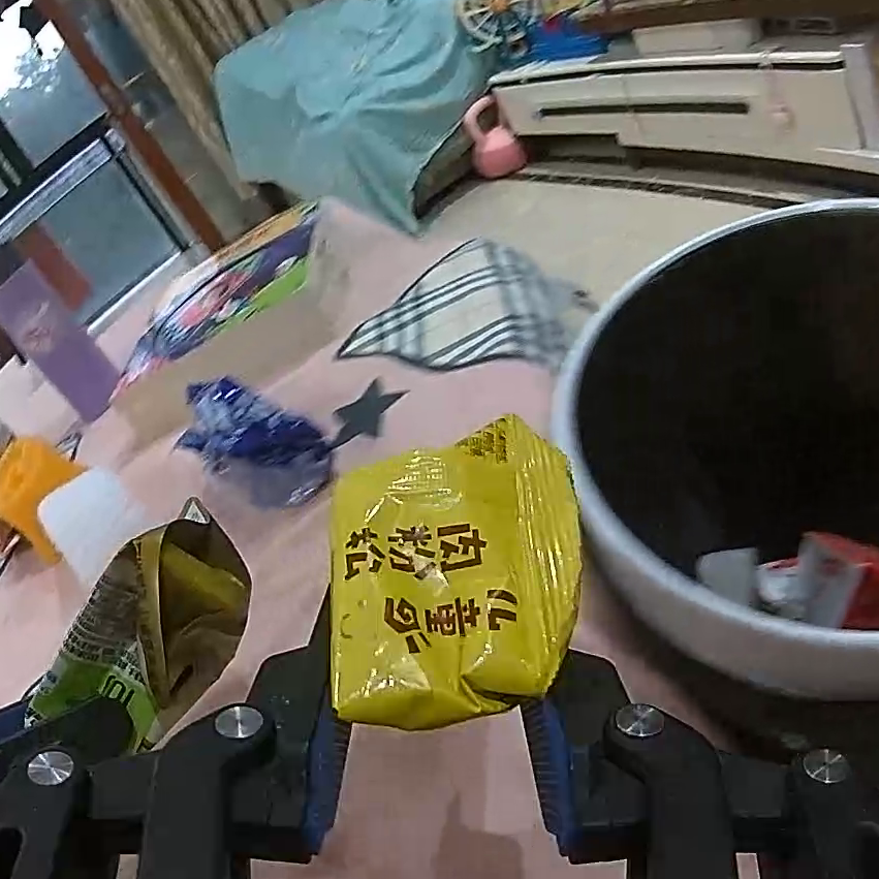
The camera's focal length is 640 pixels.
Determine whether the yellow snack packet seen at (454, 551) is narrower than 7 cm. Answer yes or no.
Yes.
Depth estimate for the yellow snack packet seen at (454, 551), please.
It's 8.5 cm away.
